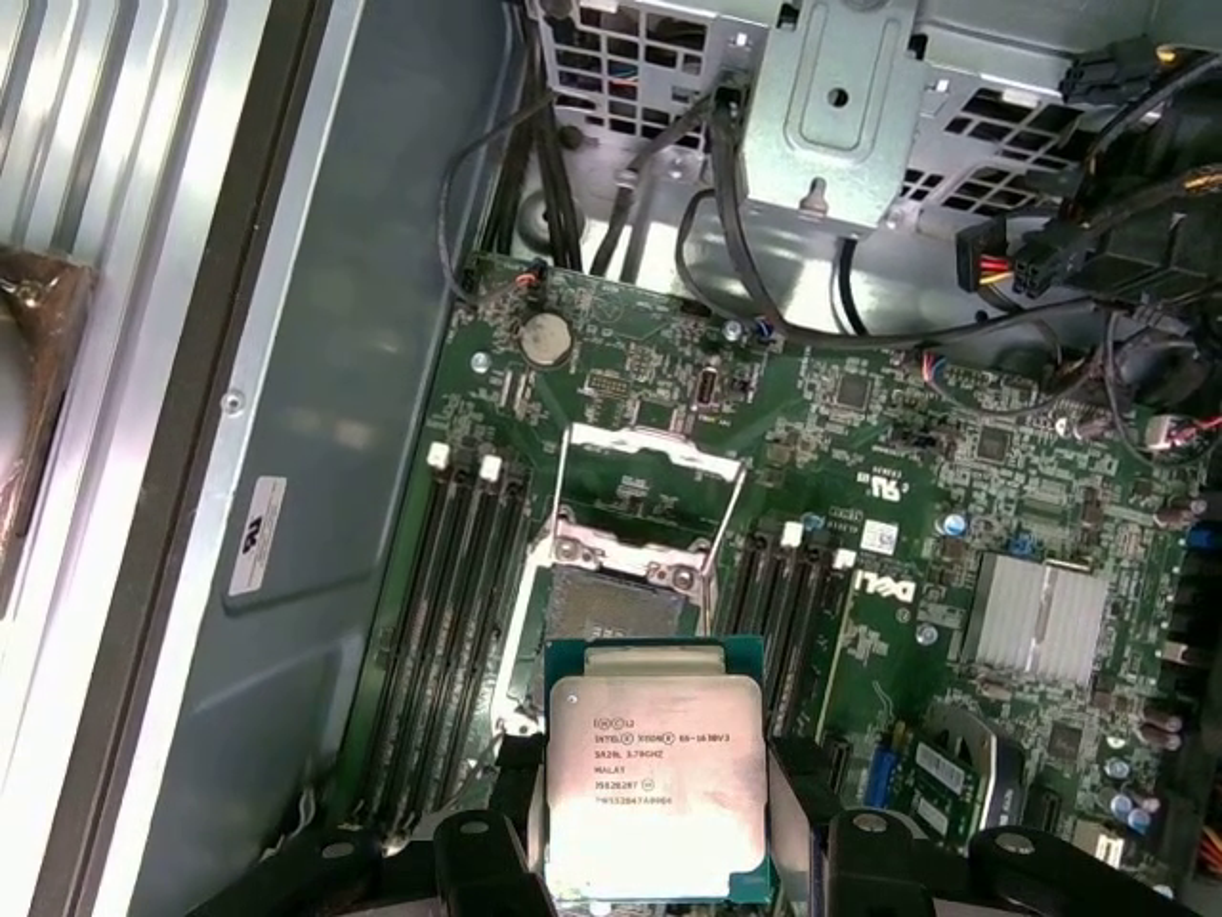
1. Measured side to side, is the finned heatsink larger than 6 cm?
No.
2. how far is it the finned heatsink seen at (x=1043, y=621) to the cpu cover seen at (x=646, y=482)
15.8 cm.
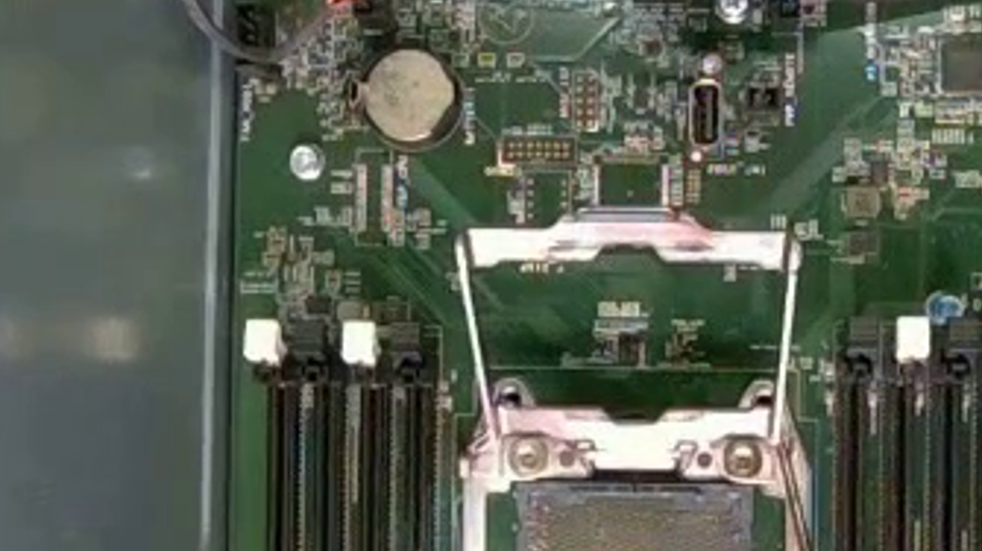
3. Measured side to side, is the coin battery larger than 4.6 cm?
No.
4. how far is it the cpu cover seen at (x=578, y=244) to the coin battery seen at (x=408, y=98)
4.9 cm.
